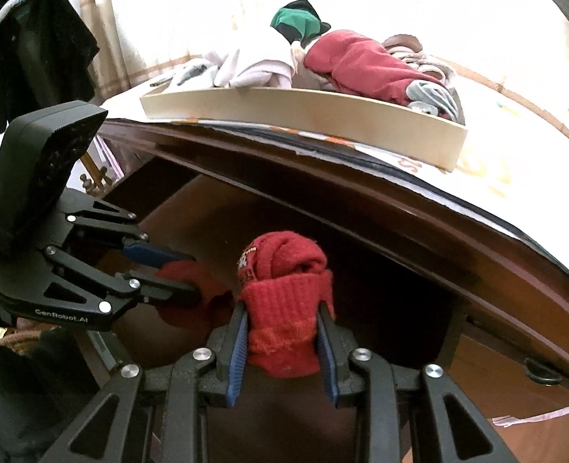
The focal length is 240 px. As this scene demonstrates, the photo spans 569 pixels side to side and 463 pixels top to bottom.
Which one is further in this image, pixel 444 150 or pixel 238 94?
pixel 238 94

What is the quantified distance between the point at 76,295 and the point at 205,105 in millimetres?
166

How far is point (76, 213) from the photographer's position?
0.12m

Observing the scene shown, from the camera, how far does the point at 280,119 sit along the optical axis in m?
0.15

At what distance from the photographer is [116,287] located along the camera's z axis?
0.340 feet

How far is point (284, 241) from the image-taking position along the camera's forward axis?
0.351 ft

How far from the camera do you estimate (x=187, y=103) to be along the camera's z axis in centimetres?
18.3

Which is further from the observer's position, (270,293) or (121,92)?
(121,92)

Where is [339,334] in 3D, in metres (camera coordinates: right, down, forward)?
(0.020, 0.037, 0.082)

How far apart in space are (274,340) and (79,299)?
0.09 metres

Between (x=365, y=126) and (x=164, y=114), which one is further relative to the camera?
(x=164, y=114)

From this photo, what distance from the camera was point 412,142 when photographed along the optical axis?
11.7cm

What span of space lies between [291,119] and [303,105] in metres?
0.01

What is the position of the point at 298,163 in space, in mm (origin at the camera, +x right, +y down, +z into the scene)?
(8, -41, 144)

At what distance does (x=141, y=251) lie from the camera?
14.9 centimetres

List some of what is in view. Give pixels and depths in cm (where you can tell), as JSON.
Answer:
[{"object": "black jacket", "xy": [34, 58]}, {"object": "dark red garment", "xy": [363, 70]}, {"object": "shallow beige tray", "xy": [304, 108], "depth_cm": 13.8}]

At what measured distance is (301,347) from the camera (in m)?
0.09
